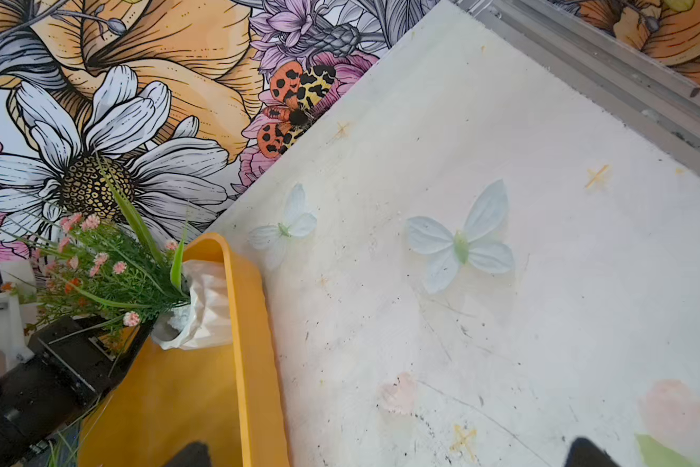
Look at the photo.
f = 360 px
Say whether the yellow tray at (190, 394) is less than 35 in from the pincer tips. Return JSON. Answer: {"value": true}
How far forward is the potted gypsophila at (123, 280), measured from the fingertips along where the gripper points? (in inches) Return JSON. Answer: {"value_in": 9.1}
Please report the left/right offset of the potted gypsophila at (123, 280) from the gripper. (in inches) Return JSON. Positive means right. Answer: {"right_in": -10.0}
